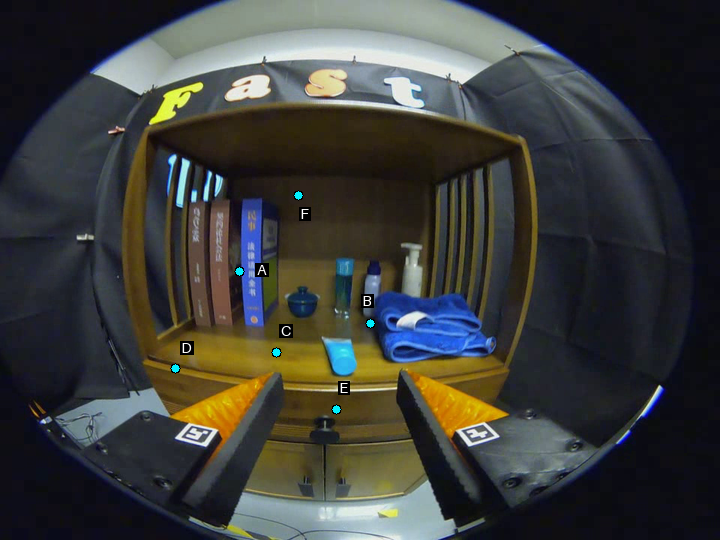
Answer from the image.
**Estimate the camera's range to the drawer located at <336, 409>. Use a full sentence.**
From where the picture was taken, the drawer located at <336, 409> is about 26.2 cm away.

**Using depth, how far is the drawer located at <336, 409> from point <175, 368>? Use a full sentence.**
Between the drawer located at <336, 409> and point <175, 368>, the distance is 22.9 cm.

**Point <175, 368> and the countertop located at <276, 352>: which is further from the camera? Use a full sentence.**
Between the countertop located at <276, 352> and point <175, 368>, the one that lies farther from the camera is the countertop located at <276, 352>.

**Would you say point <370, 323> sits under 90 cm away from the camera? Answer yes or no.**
yes

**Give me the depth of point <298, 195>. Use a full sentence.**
The depth of point <298, 195> is 57.6 cm.

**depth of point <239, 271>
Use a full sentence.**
Point <239, 271> has a depth from the camera of 46.5 cm.

